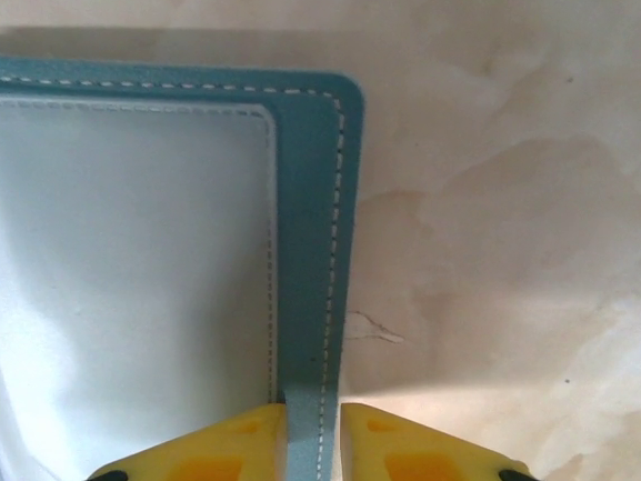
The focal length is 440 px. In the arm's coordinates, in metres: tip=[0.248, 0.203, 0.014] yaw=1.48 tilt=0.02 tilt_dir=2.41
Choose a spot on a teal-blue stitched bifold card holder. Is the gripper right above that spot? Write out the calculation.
Teal-blue stitched bifold card holder: pixel (154, 216)
Spot straight below the gripper: (314, 410)
Gap right in the picture ≈ -0.028 m
Gap up in the picture ≈ 0.047 m
Picture right, in the arm's axes = (cos(yaw), sin(yaw)) = (cos(1.48), sin(1.48)) = (0.091, 0.996)
Picture up, in the arm's axes = (-sin(yaw), cos(yaw)) = (-0.996, 0.091)
Move = gap right × picture right + gap up × picture up = -0.028 × (0.091, 0.996) + 0.047 × (-0.996, 0.091) = (-0.049, -0.024) m
New position = tip + move = (0.248, 0.203) + (-0.049, -0.024) = (0.199, 0.179) m
Length of the move = √((-0.049)² + (-0.024)²) = 0.055 m
Lined up (within 0.02 m)? 0.055 ≥ 0.02, so no
